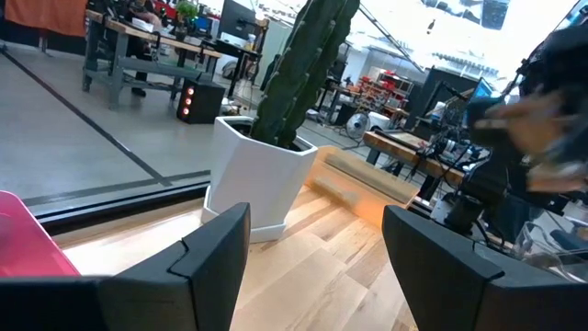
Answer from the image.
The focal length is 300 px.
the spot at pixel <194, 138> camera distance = 3.086 m
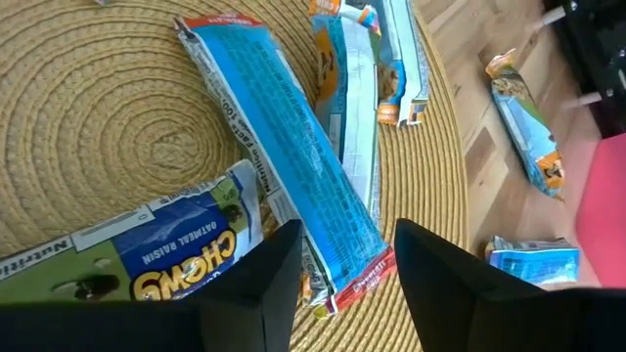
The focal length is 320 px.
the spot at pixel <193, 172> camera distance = 0.121 m
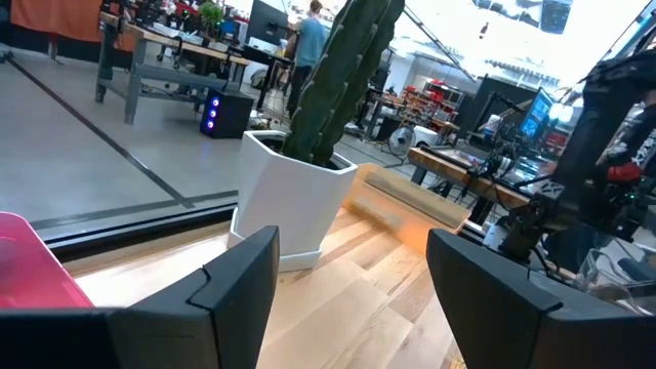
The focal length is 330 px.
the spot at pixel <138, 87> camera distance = 2.966 m
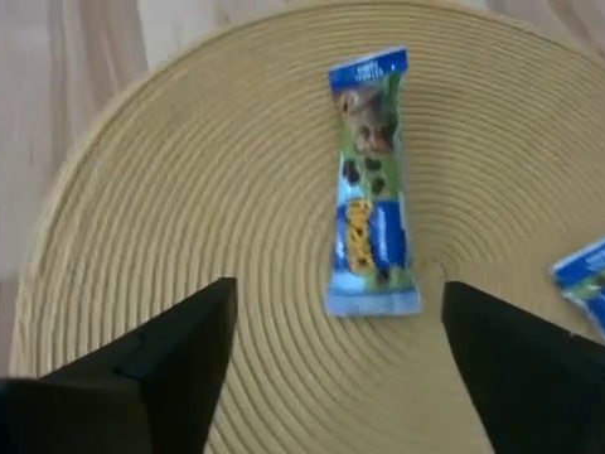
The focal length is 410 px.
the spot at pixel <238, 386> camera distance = 0.167 m
